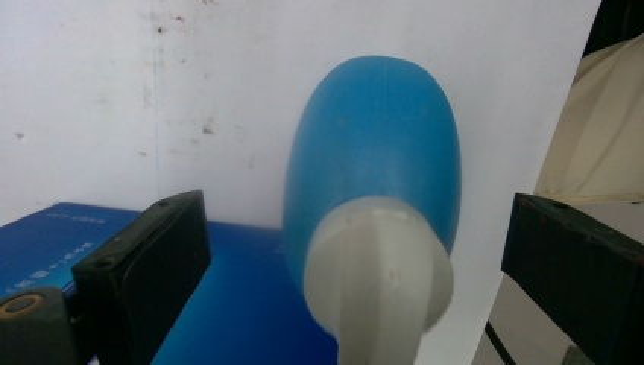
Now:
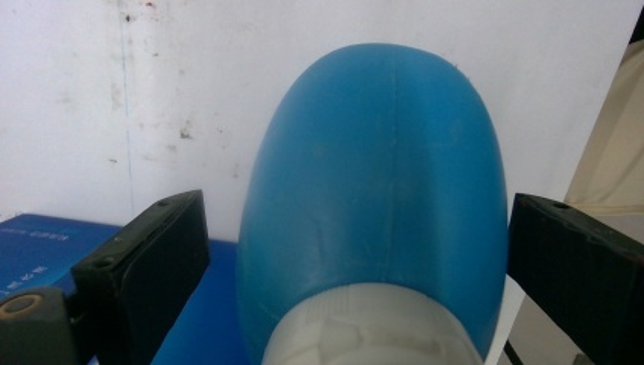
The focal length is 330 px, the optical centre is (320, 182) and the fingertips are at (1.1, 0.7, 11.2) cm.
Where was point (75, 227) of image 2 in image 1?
[108, 213]
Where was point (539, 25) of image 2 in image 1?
[510, 35]
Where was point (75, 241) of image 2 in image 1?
[111, 223]
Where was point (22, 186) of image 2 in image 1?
[61, 177]
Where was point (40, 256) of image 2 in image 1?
[84, 235]
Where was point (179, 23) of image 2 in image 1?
[204, 34]
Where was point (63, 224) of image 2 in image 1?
[97, 210]
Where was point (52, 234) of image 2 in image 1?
[90, 219]
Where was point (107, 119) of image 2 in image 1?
[138, 117]
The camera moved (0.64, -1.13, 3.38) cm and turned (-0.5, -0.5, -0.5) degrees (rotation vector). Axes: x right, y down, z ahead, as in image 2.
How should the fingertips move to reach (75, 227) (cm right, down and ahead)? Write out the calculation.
Same point in image 1: (108, 213)
Lens distortion: small
Corrected for the turn = (108, 213) rotated by (0.5, 0.5, 0.5) degrees = (112, 208)
Shift in x = 112 - 75 = 37 px
Pixels from centre = 112 - 320 = -208 px
Depth = (focal length · move right - pixels from centre · move ahead) / shift = (330 · 0.64 - (-208) · 3.38) / 37 = (211.2 - (-703.04)) / 37 = 914.24 / 37 = 24.7 cm
Right of the camera ≈ -18.6 cm
Down from the camera ≈ 3.4 cm
From the fingertips = (right, down, depth) - fingertips = (-18.6, 3.4, 24.7) - (1.1, 0.7, 11.2) = (-19.7, 2.7, 13.5) cm
Would closing now pinch that exact spot? no
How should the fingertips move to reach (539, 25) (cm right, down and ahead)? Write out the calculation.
Same point in image 1: (510, 35)
Lens distortion: small
Corrected for the turn = (510, 35) rotated by (0.5, 0.5, 0.5) degrees = (516, 32)
Shift in x = 516 - 539 = -23 px
Pixels from centre = 516 - 320 = 196 px
Depth = (focal length · move right - pixels from centre · move ahead) / shift = (330 · 0.64 - 196 · 3.38) / (-23) = (211.2 - 662.48) / (-23) = -451.28 / (-23) = 19.6 cm
Right of the camera ≈ 13.2 cm
Down from the camera ≈ -9.5 cm
From the fingertips = (right, down, depth) - fingertips = (13.2, -9.5, 19.6) - (1.1, 0.7, 11.2) = (12.1, -10.2, 8.4) cm
Would closing now pinch that exact spot? no
